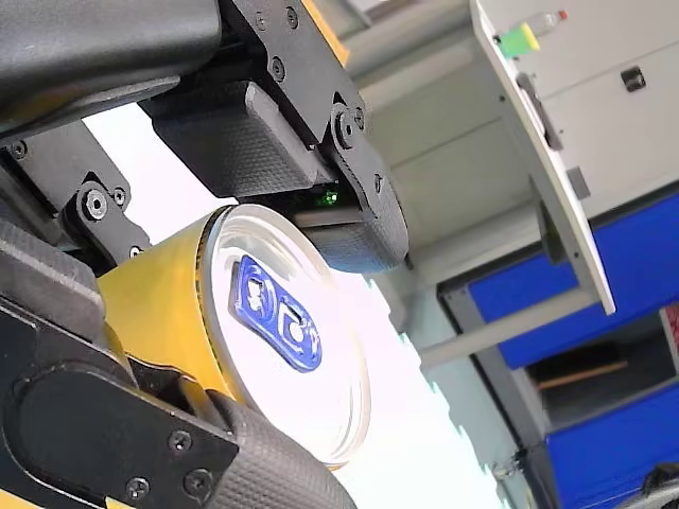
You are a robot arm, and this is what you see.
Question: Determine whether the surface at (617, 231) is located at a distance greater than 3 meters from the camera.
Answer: no

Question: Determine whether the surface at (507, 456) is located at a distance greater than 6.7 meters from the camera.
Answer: no

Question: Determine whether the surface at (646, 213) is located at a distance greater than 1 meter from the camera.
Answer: yes

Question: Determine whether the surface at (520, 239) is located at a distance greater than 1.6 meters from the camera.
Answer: yes

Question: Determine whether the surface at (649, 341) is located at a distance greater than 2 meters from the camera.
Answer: yes

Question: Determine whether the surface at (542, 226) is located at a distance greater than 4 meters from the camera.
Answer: no

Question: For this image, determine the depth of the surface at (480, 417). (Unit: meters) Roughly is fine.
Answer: 2.7 meters

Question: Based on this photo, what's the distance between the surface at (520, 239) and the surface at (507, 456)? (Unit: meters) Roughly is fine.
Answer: 1.0 meters

